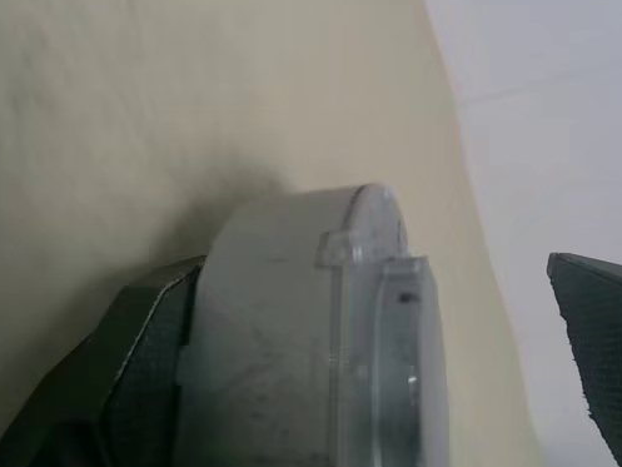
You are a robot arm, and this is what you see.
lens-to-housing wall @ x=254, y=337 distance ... 7.7 cm
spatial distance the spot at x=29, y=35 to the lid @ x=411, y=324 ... 7.6 cm
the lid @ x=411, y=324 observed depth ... 7.8 cm
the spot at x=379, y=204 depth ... 10.3 cm
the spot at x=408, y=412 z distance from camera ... 7.1 cm
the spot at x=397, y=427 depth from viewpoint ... 7.0 cm
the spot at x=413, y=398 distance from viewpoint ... 7.2 cm
